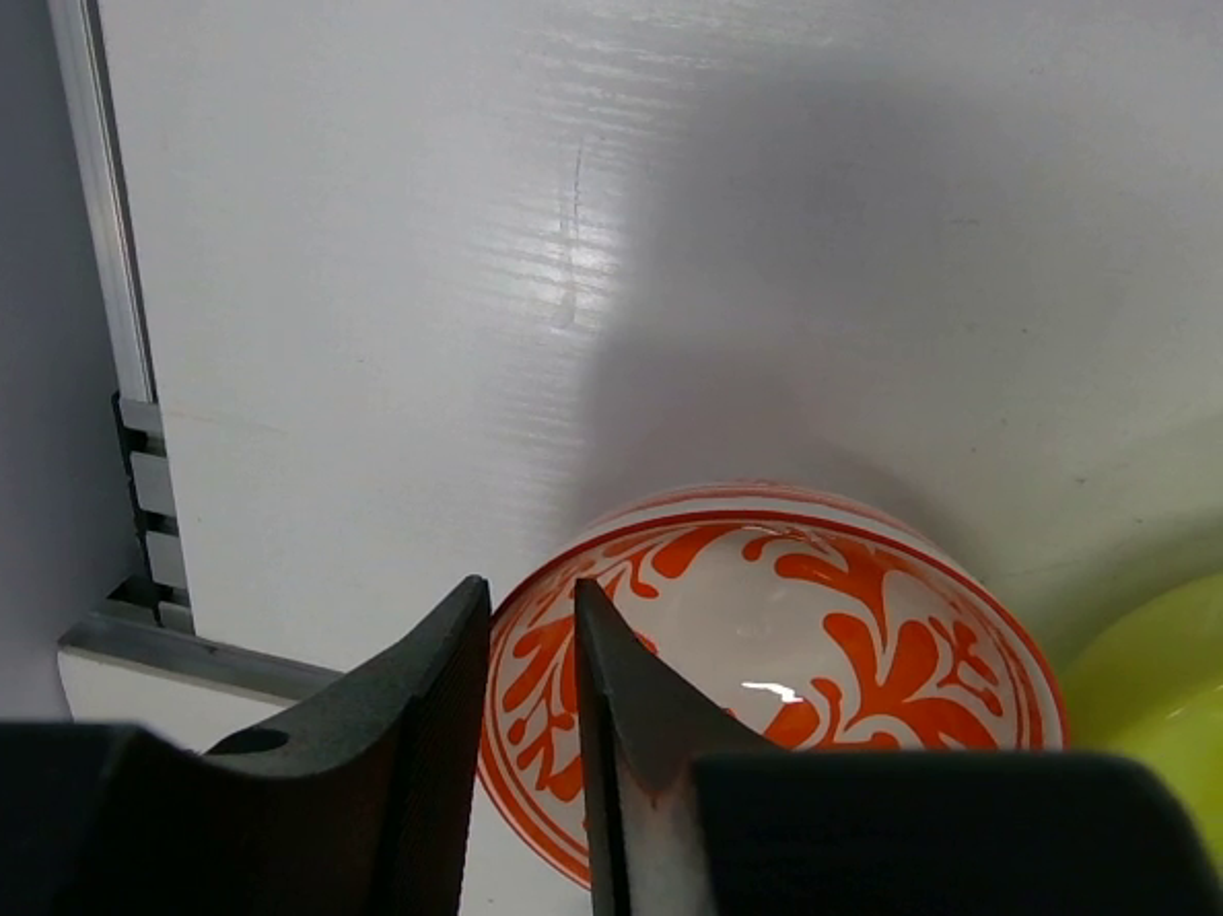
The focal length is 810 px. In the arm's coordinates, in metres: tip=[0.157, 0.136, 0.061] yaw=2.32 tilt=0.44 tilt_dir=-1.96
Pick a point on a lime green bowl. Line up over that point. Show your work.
Lime green bowl: at (1143, 690)
Spot straight below the gripper: (536, 577)
Error right in the picture ≈ 0.109 m
Error up in the picture ≈ -0.010 m
Picture right, in the arm's axes = (cos(yaw), sin(yaw)) = (cos(2.32), sin(2.32)) = (-0.681, 0.732)
Picture up, in the arm's axes = (-sin(yaw), cos(yaw)) = (-0.732, -0.681)
Move = error right × picture right + error up × picture up = 0.109 × (-0.681, 0.732) + (-0.010) × (-0.732, -0.681) = (-0.067, 0.087) m
Target = tip + move = (0.157, 0.136) + (-0.067, 0.087) = (0.090, 0.223) m
Distance to move = √((-0.067)² + 0.087²) = 0.110 m
Already lined up (within 0.02 m)? 0.110 ≥ 0.02, so no
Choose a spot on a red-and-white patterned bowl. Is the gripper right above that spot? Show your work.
Red-and-white patterned bowl: at (818, 618)
Spot straight below the gripper: (536, 577)
Error right in the picture ≈ 0.059 m
Error up in the picture ≈ -0.028 m
Picture right, in the arm's axes = (cos(yaw), sin(yaw)) = (cos(2.32), sin(2.32)) = (-0.681, 0.732)
Picture up, in the arm's axes = (-sin(yaw), cos(yaw)) = (-0.732, -0.681)
Move = error right × picture right + error up × picture up = 0.059 × (-0.681, 0.732) + (-0.028) × (-0.732, -0.681) = (-0.020, 0.062) m
Target = tip + move = (0.157, 0.136) + (-0.020, 0.062) = (0.137, 0.198) m
Distance to move = √((-0.020)² + 0.062²) = 0.065 m
Lined up (within 0.02 m)? 0.065 ≥ 0.02, so no
